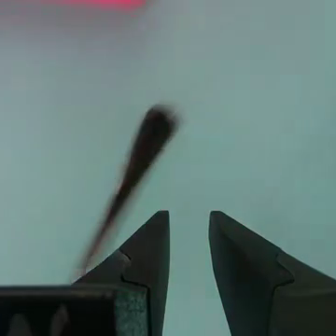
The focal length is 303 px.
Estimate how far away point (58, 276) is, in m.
0.174
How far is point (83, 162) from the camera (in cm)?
16.5
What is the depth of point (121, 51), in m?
0.157
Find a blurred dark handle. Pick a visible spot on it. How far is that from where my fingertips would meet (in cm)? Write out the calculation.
Where the fingertips would meet: pixel (191, 224), depth ≈ 11.0 cm
Blurred dark handle: pixel (141, 160), depth ≈ 16.5 cm
Ahead = object depth - fingertip depth = 16.5 - 11.0 = 5.5 cm
Right of the fingertips ≈ -2.2 cm
Down from the fingertips ≈ -2.5 cm
Distance = √(ahead² + right² + down²) = √(5.5² + (-2.2)² + (-2.5)²) = 6.4 cm
